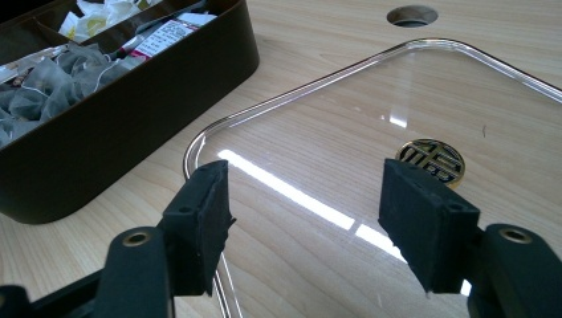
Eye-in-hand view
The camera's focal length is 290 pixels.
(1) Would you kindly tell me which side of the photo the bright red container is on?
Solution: It's on the left, but dark brown, not red.
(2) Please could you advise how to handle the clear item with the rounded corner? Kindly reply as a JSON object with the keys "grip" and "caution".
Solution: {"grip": "hold gently by the raised rim", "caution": "move slowly and avoid knocking it, as it may be breakable"}
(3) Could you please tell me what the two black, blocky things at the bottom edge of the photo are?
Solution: Gripper fingers
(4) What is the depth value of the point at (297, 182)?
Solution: 189mm.
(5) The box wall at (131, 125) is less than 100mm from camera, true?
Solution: Nope.
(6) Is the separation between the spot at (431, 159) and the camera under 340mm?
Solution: Yep.
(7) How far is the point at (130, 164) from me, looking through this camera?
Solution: 219mm.
